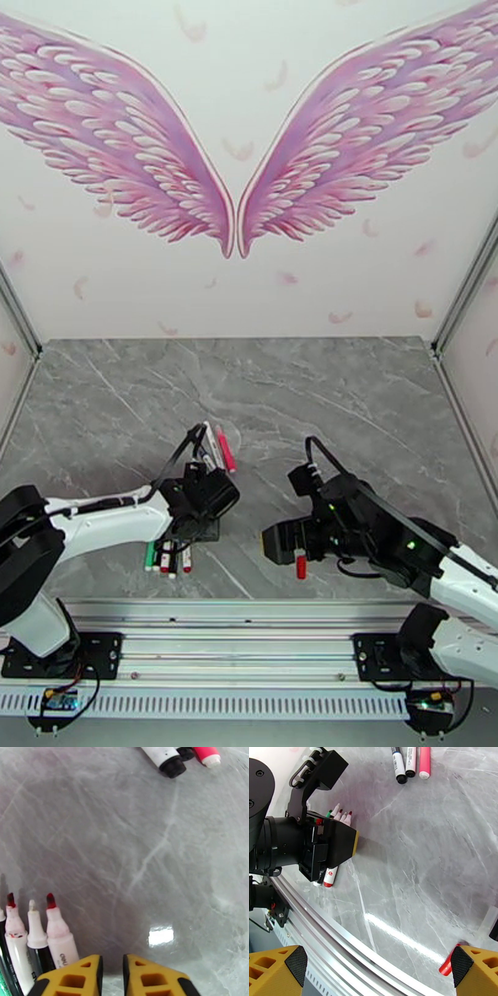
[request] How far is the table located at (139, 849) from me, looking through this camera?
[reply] approximately 9.4cm
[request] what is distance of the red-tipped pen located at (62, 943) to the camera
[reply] approximately 8.2cm
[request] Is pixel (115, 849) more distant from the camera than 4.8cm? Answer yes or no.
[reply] yes
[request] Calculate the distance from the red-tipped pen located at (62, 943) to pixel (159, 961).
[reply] approximately 6.5cm
